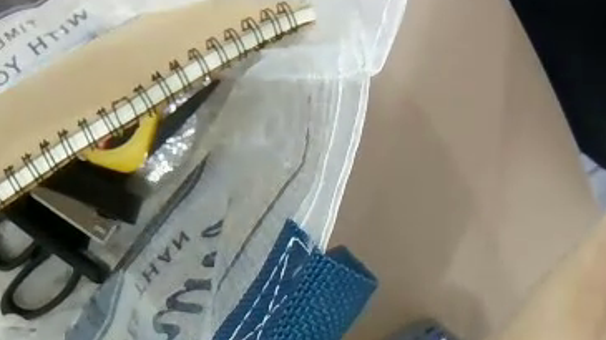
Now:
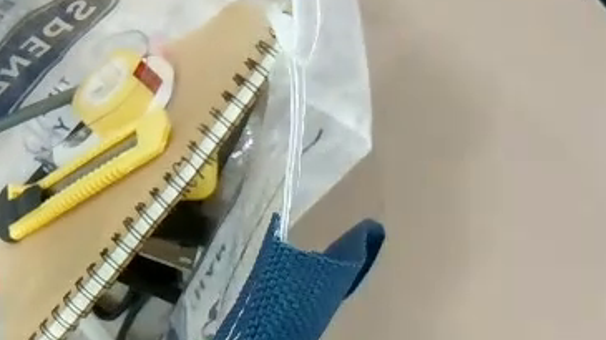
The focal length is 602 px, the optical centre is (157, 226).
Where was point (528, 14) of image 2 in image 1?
[492, 93]
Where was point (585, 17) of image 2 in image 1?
[542, 113]
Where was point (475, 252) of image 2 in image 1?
[376, 298]
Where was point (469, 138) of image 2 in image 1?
[401, 189]
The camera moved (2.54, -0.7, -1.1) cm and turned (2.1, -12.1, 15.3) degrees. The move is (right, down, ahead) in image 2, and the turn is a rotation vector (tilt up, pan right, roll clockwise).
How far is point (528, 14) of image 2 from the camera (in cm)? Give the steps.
In image 1: (492, 93)
Lens distortion: too large to triangulate
Depth: about 31.5 cm
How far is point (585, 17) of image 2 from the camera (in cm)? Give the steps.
In image 1: (542, 113)
Lens distortion: too large to triangulate
Depth: about 30.4 cm
